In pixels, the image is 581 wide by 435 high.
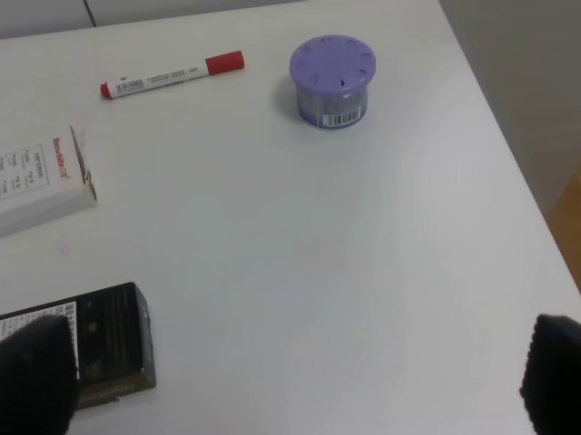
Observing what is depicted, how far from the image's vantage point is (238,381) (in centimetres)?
37.3

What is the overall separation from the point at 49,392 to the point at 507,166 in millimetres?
441

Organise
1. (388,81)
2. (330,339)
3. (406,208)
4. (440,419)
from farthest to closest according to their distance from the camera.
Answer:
(388,81)
(406,208)
(330,339)
(440,419)

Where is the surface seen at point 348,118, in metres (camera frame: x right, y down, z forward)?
(0.050, -0.090, 0.498)

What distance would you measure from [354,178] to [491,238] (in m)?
0.121

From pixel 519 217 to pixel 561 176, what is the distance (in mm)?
670

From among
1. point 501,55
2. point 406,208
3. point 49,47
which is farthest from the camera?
point 501,55

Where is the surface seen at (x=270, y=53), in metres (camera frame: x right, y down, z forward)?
(-0.023, -0.174, 0.584)

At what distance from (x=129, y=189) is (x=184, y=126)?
0.281ft

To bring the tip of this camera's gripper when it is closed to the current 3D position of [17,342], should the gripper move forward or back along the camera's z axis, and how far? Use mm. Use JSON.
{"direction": "back", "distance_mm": 20}

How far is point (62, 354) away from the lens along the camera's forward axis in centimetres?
11.1

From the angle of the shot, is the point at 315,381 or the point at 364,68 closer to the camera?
the point at 315,381

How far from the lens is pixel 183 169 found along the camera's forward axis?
0.491 metres

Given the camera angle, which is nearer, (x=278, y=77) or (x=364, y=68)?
(x=364, y=68)

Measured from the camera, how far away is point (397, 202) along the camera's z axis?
18.01 inches

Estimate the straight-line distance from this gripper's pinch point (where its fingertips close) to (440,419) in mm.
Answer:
267

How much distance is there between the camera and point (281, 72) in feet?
1.850

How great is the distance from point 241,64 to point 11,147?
0.229m

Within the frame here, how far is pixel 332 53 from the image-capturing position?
1.604 ft

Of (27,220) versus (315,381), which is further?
(27,220)

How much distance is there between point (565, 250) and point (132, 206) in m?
0.988

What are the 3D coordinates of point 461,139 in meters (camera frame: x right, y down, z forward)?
(0.151, -0.071, 0.497)

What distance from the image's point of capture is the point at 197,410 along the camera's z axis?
0.364 m

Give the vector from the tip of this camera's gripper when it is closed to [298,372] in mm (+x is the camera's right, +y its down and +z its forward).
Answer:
(1, 75, 255)

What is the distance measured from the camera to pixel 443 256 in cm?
42.3

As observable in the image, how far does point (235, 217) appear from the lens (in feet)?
1.498

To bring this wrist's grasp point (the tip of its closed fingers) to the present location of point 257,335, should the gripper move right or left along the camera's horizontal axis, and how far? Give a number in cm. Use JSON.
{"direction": "left", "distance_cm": 2.7}
